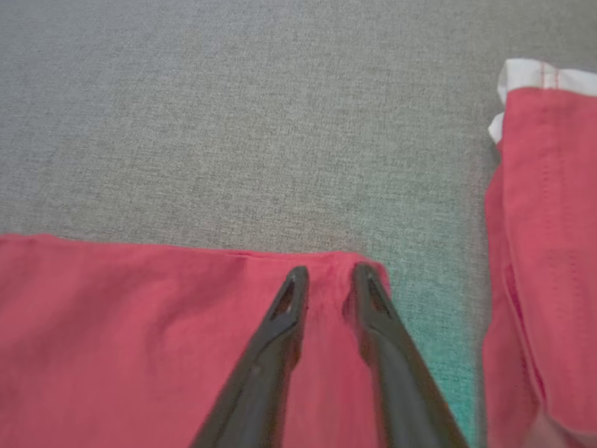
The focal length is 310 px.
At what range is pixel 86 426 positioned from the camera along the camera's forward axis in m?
0.106

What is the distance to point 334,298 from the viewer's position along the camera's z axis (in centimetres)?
10.7

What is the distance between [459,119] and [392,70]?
1.58 inches

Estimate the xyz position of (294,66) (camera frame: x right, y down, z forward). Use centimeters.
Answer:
(-0.2, -7.6, 15.9)

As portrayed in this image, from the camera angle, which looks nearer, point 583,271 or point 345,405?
point 583,271

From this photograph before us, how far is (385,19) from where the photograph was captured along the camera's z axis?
163mm

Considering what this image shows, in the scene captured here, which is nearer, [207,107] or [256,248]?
[256,248]

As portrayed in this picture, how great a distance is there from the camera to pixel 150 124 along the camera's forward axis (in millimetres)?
158

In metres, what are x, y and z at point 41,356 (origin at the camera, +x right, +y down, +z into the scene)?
(-0.095, 0.049, 0.117)

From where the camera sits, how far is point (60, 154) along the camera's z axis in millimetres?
162

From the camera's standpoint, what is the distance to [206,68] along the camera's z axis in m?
0.168

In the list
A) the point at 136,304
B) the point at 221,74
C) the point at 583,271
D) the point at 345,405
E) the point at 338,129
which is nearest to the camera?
the point at 583,271

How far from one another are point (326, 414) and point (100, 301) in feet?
0.303

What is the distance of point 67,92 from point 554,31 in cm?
25.2

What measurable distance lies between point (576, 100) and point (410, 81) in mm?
66

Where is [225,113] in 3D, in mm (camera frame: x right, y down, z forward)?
(-33, -51, 153)

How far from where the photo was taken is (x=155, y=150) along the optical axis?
5.95 inches

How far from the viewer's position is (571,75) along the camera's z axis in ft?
0.340

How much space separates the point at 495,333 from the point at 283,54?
6.11 inches

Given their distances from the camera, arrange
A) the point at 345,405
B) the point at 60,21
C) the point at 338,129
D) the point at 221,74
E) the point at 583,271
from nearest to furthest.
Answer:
the point at 583,271 < the point at 345,405 < the point at 338,129 < the point at 221,74 < the point at 60,21

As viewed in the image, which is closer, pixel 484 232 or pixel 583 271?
pixel 583 271

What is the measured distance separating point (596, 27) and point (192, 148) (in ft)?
0.676

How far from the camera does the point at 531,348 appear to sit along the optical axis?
0.070 metres
